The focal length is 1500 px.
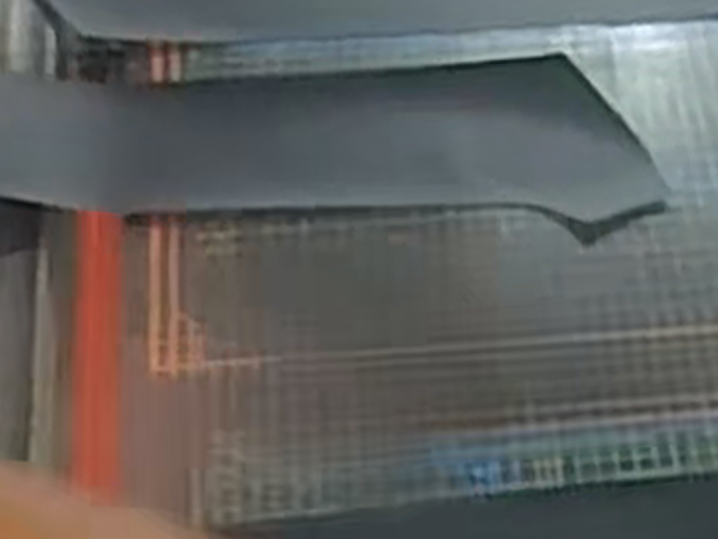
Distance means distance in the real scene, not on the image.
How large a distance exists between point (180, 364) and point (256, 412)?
0.05 meters

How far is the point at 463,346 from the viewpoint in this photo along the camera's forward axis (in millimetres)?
757

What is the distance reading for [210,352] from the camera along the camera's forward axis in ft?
2.51

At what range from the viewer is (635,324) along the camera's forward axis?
0.76 meters

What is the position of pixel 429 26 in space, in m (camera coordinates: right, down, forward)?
(0.042, -0.138, 0.878)

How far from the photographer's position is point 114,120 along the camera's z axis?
0.82m

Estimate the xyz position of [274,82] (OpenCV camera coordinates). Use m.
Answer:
(-0.046, -0.103, 0.860)

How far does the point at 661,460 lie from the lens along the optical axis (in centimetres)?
72.4

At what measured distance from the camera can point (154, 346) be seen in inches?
30.25

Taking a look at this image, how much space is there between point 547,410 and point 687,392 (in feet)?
0.24

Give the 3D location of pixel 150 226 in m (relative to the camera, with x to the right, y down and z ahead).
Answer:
(-0.107, -0.021, 0.801)

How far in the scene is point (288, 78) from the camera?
0.86m

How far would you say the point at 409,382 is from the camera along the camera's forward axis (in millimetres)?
752

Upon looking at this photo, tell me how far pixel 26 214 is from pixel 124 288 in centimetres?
6.3

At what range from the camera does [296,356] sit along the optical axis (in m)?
0.76
